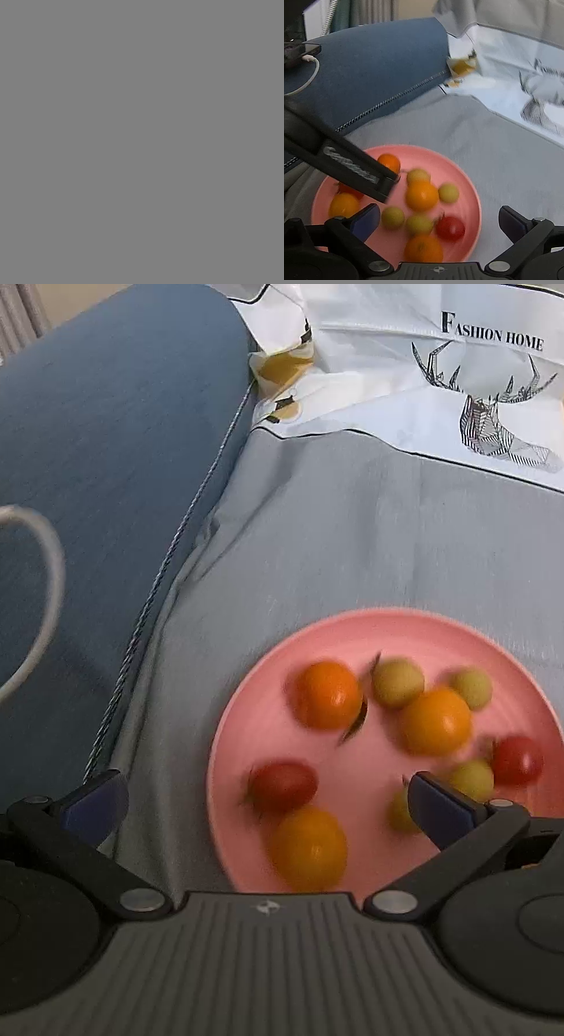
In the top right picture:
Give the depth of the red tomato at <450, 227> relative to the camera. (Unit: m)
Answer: The camera is 0.208 m from the red tomato at <450, 227>.
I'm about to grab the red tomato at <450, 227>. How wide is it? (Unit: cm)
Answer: About 3.2 cm.
